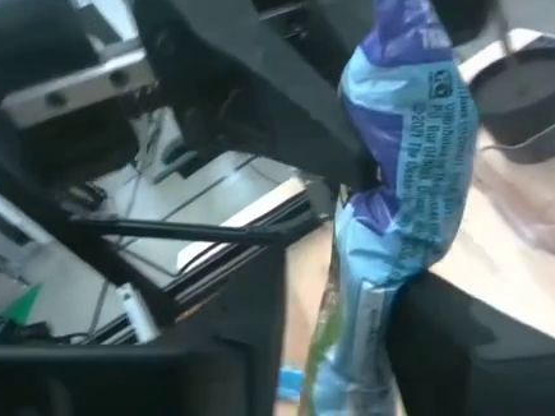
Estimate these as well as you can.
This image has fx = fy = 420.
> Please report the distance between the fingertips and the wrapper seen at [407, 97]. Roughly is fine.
5 cm
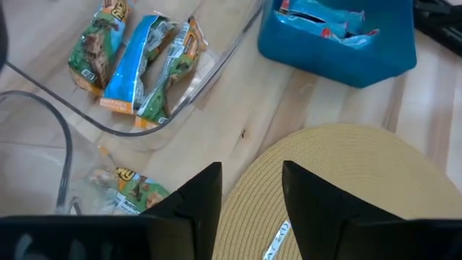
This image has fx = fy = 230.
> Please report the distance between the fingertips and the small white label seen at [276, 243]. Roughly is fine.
16 cm
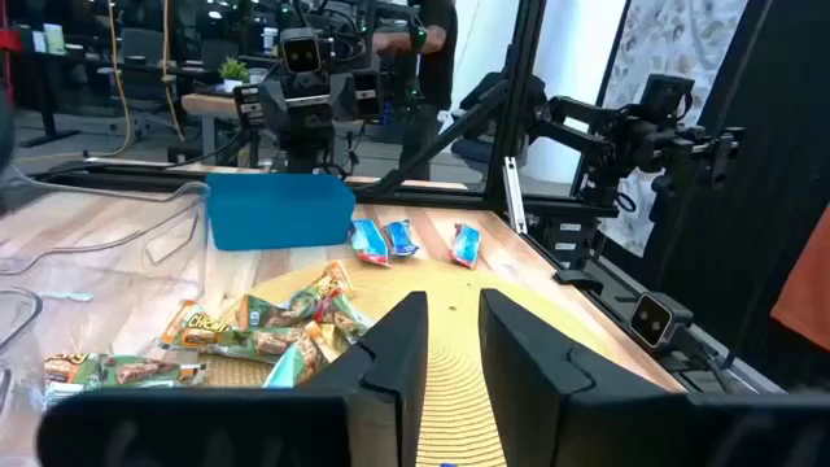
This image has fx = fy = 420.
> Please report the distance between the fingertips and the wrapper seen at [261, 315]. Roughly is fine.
30 cm
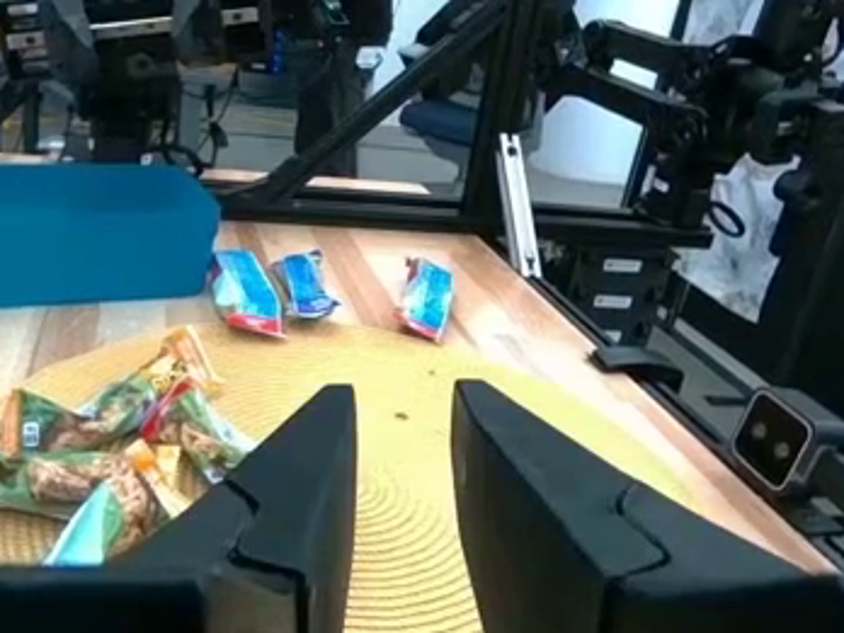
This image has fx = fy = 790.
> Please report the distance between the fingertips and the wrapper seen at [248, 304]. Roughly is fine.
43 cm
